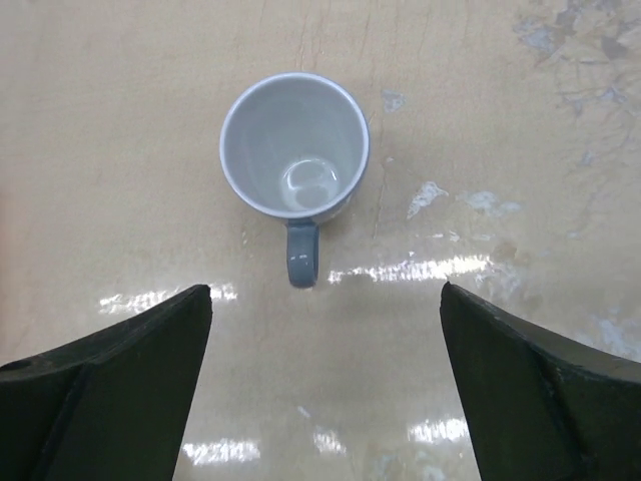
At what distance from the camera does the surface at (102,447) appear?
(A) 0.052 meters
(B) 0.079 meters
(B) 0.079 meters
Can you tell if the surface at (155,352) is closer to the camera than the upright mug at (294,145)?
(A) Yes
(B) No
(A) Yes
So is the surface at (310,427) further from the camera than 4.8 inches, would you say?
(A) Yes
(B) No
(A) Yes
